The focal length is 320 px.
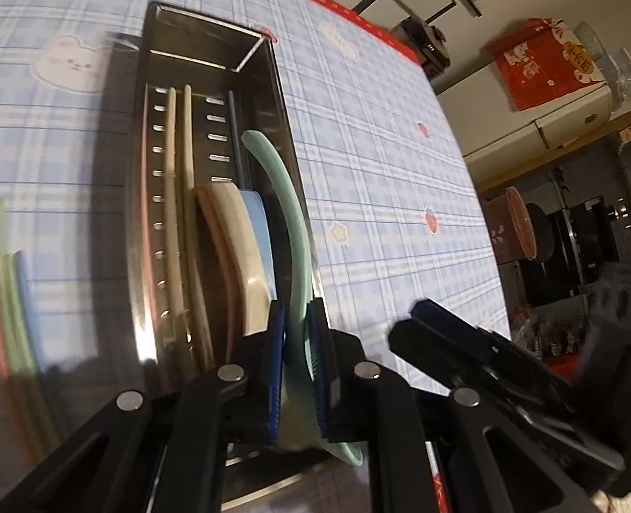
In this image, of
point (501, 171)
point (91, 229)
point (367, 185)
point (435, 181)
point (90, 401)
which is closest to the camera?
point (90, 401)

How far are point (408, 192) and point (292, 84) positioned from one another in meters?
0.169

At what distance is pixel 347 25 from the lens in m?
0.389

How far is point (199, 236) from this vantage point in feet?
0.553

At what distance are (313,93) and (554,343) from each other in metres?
3.247

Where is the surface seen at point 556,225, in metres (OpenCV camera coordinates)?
(2.481, -0.255, 2.622)

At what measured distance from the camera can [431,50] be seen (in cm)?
99.8

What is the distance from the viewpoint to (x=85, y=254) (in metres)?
0.128

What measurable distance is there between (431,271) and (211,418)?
30.5 cm

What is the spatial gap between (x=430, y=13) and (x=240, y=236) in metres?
1.646

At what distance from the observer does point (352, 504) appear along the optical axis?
19.0 centimetres

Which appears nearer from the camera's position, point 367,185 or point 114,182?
point 114,182

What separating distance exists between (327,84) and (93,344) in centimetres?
30.5

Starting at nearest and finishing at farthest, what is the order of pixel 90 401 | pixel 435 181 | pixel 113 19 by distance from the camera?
pixel 90 401 < pixel 113 19 < pixel 435 181

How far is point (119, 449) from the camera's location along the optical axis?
0.160 ft

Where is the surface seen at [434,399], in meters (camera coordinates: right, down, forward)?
(0.032, 0.039, 0.076)

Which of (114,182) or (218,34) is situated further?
(218,34)

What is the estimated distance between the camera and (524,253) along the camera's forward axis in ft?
2.883

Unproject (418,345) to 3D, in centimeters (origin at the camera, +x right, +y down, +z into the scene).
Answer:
(4.5, 3.9, 13.3)

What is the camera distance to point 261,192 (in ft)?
0.635

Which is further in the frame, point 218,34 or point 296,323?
point 218,34

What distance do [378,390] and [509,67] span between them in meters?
1.901

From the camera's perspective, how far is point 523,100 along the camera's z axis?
4.164 feet
